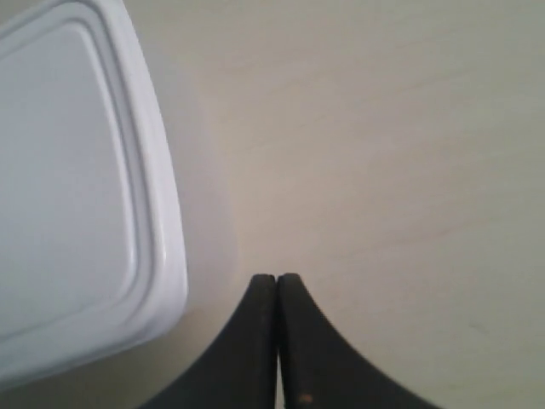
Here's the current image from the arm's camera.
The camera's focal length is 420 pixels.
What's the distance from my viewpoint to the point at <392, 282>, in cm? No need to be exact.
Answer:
17
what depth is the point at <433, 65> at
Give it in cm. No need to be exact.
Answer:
17
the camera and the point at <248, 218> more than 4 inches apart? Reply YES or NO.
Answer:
YES
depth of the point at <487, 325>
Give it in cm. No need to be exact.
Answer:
15
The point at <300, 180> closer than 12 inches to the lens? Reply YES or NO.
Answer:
YES
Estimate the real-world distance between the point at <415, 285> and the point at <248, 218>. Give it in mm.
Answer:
77
